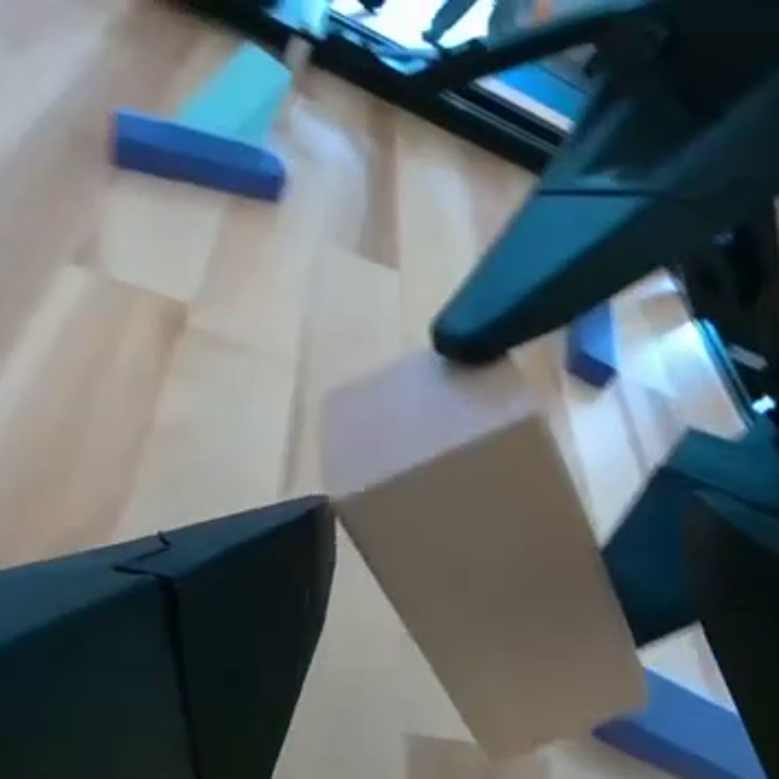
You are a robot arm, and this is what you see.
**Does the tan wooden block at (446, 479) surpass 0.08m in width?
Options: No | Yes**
No

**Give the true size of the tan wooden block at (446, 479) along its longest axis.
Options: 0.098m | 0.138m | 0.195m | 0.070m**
0.070m

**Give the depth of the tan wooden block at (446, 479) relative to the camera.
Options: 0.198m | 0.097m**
0.097m

